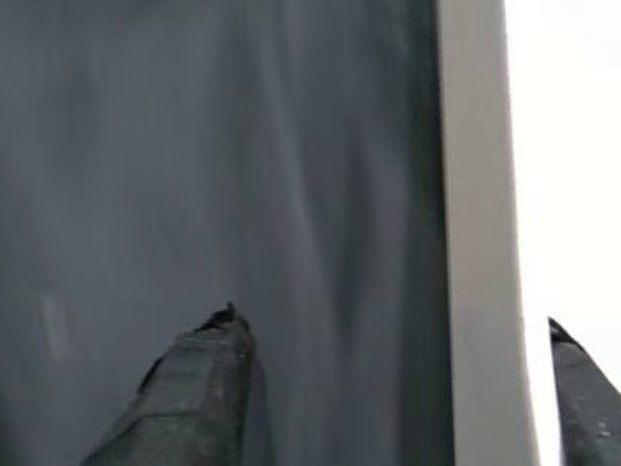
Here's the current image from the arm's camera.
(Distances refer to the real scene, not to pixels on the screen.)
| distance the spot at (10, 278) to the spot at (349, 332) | 0.07 meters. |
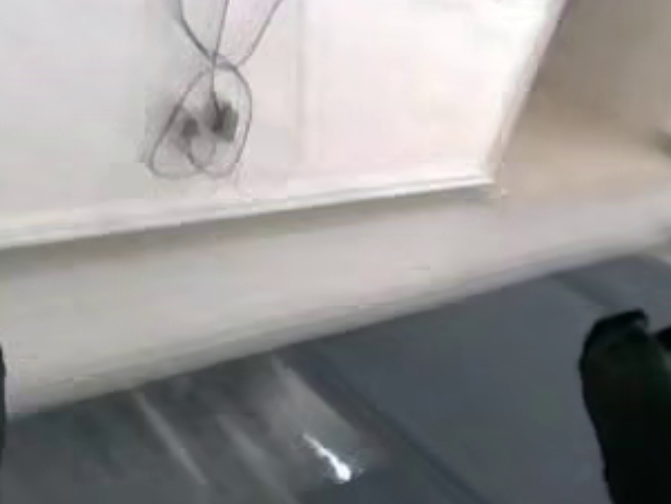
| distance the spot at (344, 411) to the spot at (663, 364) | 0.27 meters. |
